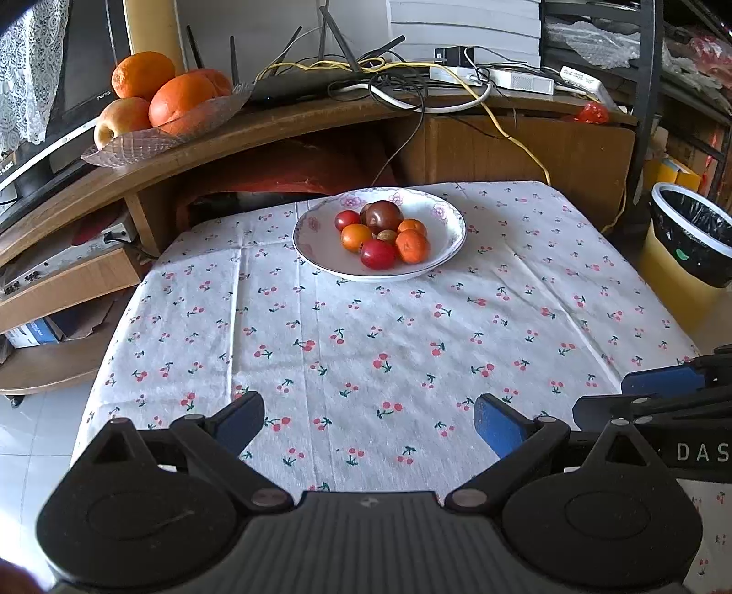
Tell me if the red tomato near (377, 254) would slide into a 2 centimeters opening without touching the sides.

No

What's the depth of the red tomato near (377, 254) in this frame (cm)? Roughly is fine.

Around 32 centimeters

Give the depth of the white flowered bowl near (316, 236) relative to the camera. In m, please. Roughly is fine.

Around 0.38 meters

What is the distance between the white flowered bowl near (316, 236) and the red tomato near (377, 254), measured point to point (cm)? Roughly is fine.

Around 9 centimeters

